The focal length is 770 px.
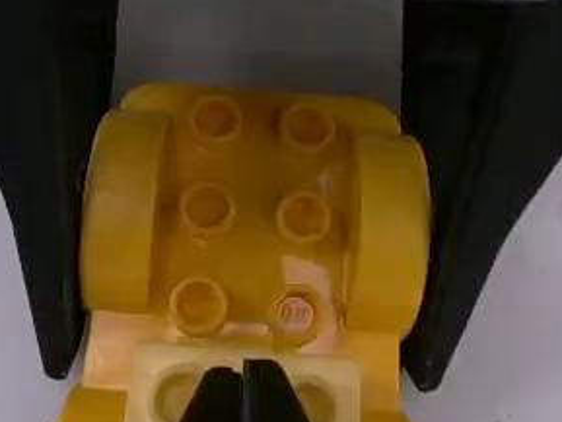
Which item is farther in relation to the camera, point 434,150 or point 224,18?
point 224,18

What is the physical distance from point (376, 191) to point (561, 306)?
58 millimetres

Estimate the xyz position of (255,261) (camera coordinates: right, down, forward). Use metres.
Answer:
(-0.004, 0.007, 0.117)

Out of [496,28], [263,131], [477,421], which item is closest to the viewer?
[496,28]

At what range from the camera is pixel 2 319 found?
14.2cm

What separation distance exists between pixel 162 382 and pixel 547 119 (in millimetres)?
64

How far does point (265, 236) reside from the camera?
118 mm

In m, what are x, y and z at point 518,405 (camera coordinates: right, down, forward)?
(0.043, 0.035, 0.146)

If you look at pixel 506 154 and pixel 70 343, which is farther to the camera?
pixel 70 343

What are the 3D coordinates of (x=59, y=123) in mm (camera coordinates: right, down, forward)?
(-30, -12, 102)

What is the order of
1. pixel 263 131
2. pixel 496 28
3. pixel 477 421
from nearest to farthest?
1. pixel 496 28
2. pixel 263 131
3. pixel 477 421

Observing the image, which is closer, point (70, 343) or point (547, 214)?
point (70, 343)

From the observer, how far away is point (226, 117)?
0.389 ft

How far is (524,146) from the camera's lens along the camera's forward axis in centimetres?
10.5

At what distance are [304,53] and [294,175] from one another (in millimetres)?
51

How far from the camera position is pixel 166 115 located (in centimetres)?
11.7

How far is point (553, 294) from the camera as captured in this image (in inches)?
5.99

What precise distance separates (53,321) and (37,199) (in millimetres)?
25

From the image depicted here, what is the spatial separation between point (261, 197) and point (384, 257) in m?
0.020

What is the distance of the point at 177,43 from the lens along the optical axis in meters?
0.159

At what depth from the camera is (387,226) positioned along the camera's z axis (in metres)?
0.114

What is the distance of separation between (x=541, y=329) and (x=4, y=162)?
0.103 metres

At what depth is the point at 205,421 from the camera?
78mm
